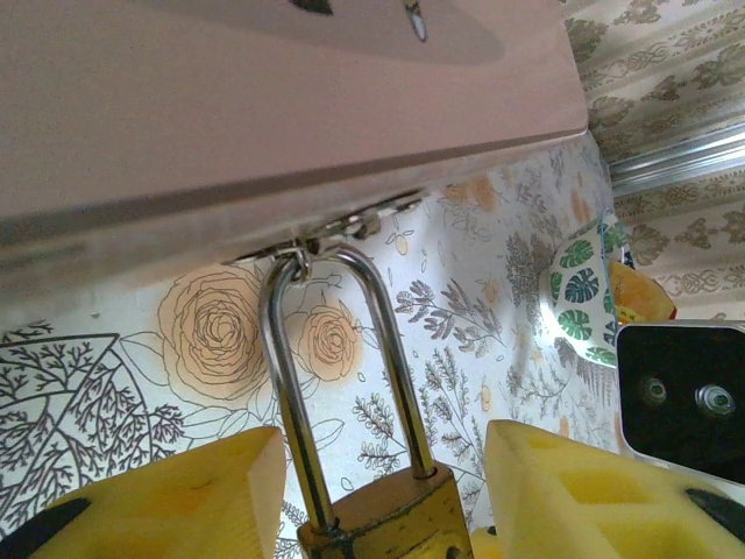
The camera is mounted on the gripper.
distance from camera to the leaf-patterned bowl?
approx. 29.9 cm
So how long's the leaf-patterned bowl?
approx. 8.8 cm
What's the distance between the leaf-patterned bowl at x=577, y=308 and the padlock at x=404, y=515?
approx. 24.6 cm
